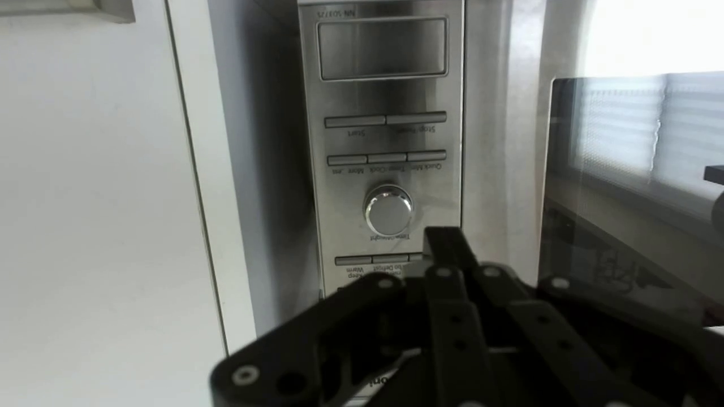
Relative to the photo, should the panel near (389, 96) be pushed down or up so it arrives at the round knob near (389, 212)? down
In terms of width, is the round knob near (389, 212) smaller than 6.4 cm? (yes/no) yes
